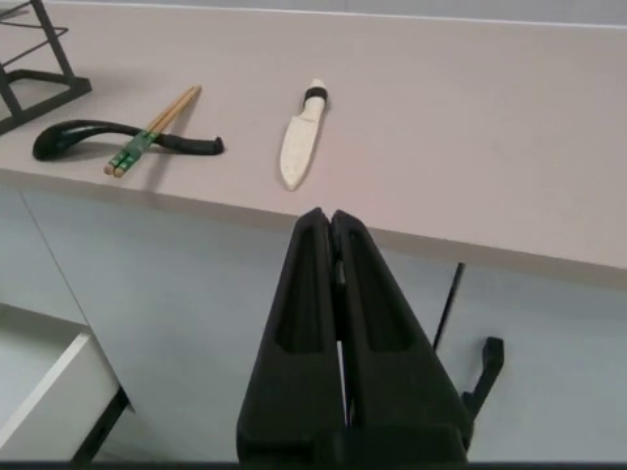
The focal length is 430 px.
Query: How far back from the lens is the spot at x=259, y=169 (inches)?
Result: 13.9 inches
Query: Does the camera see the spot at x=601, y=239 from a shorter distance than the spot at x=42, y=183? Write 1 for yes and 0 for no.
Result: 1
Query: I'm trying to tell which is farther from the camera, the spot at x=111, y=56 or the spot at x=463, y=176.
Result: the spot at x=111, y=56
Query: Report the depth value at the spot at x=186, y=229. Use inches.
Result: 14.1 inches
Query: Can you tell if the spot at x=614, y=423 is more than 34 inches away from the camera? Write 1 for yes and 0 for no.
Result: 0
